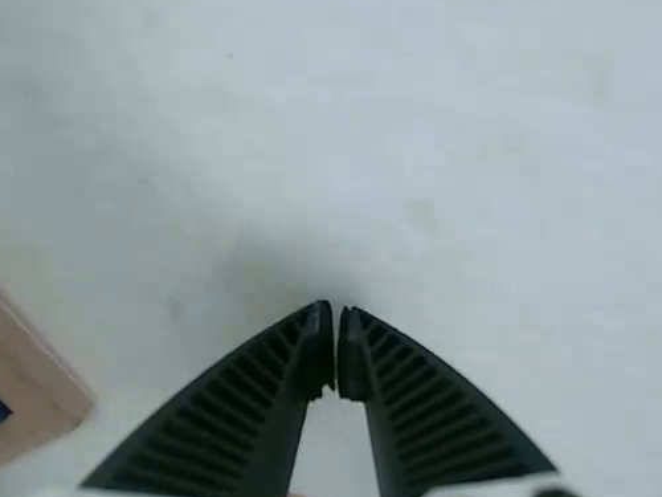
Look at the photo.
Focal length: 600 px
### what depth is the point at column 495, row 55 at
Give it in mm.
roughly 106 mm

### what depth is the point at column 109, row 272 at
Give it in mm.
roughly 133 mm

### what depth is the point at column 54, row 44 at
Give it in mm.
roughly 111 mm

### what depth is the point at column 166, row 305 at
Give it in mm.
roughly 136 mm

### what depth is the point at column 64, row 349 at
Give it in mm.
roughly 144 mm

